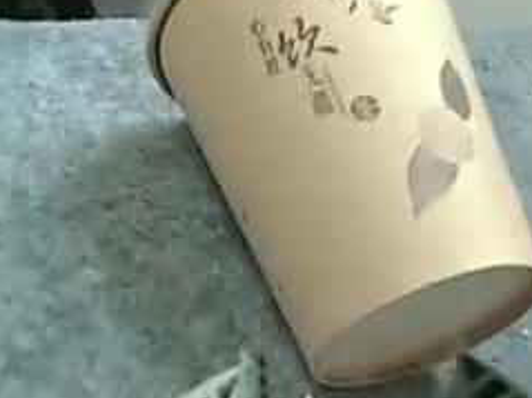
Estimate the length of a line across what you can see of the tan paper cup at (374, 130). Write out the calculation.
Real size ≈ 5.6 cm
Opposite edges: (218, 184), (479, 94)
Size in the image = √((479 - 218)² + (184 - 94)²) = 276 px
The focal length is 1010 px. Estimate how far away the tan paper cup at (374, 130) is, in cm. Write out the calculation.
Distance = focal length × real size / size in the image = 1010 × 5.6 / 276 = 20.5 cm
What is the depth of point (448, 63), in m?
0.201
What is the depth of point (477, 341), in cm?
21.8
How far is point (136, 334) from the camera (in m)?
0.202
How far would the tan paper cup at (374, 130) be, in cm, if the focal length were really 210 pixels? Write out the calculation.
Distance = focal length × real size / size in the image = 210 × 5.6 / 276 = 4.3 cm
